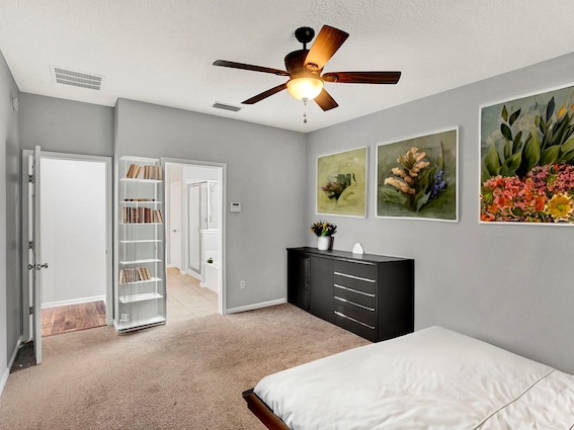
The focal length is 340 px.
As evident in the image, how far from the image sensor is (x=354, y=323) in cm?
401

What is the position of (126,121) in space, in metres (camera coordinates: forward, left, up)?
(3.98, 1.89, 1.09)

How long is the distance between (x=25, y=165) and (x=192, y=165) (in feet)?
5.90

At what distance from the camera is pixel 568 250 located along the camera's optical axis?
2724mm

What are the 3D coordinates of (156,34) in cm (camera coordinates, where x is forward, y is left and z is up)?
(250, 96, 133)

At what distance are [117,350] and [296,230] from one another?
3.00 metres

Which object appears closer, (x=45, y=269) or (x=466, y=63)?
(x=466, y=63)

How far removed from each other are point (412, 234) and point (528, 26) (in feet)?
7.28

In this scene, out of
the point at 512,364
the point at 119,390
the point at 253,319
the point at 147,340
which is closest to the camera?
the point at 512,364

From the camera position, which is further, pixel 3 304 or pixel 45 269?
pixel 45 269

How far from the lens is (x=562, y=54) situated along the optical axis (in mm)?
2739

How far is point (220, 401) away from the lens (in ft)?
8.53

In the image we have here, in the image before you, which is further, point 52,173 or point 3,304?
point 52,173

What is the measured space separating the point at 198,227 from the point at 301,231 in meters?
2.83

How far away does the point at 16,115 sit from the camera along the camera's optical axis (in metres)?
3.57

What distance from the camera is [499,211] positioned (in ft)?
10.3

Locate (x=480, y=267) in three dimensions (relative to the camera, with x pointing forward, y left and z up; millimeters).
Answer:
(3294, -1868, -509)

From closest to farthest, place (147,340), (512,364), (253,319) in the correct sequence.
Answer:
(512,364) → (147,340) → (253,319)

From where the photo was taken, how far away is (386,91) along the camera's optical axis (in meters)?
3.62

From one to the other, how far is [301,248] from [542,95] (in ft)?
11.4

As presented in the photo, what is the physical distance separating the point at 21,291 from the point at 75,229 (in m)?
1.71

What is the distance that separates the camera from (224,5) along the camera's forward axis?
2.14m

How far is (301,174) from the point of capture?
5.57 m
